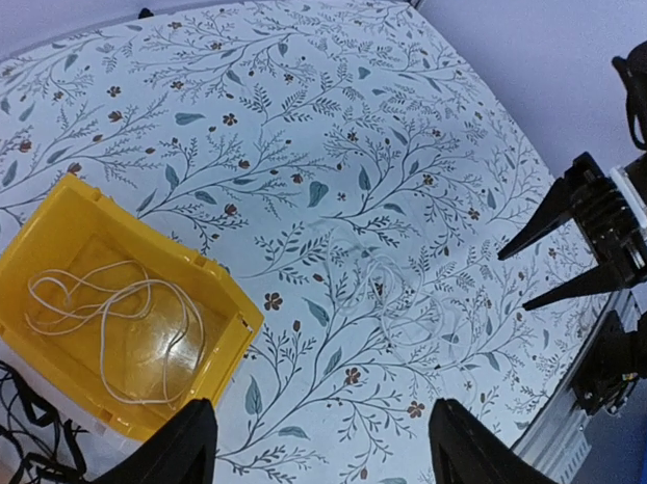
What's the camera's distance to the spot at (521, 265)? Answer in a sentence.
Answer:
Relative to the camera, the spot at (521, 265) sits at a depth of 42.1 cm.
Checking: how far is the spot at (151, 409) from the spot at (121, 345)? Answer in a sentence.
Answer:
The segment joining the spot at (151, 409) and the spot at (121, 345) has a length of 5.7 cm.
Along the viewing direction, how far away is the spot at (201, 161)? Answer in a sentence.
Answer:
The camera sees the spot at (201, 161) at a depth of 32.9 cm.
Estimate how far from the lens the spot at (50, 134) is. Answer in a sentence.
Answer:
Looking through the camera, the spot at (50, 134) is about 28.3 cm away.
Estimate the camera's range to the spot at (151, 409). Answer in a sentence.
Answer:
From the viewpoint of this photo, the spot at (151, 409) is 22.3 cm away.
